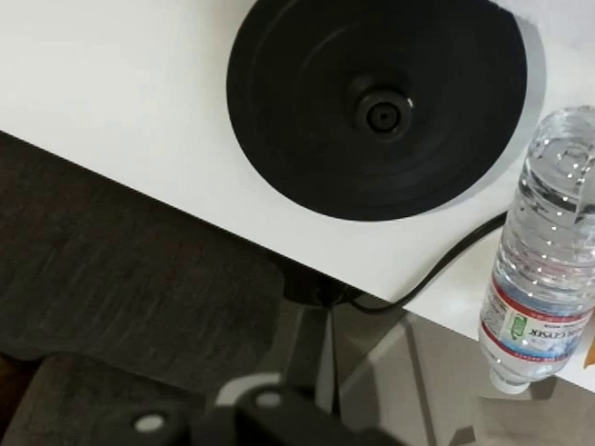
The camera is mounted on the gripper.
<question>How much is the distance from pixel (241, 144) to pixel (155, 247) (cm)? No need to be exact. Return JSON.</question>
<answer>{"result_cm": 57}</answer>
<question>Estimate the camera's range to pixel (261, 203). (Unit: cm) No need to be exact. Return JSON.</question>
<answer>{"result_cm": 38}</answer>
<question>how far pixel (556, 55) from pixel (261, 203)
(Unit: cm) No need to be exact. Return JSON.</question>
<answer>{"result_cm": 18}</answer>
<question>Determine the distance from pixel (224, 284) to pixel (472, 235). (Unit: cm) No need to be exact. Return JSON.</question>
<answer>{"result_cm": 58}</answer>
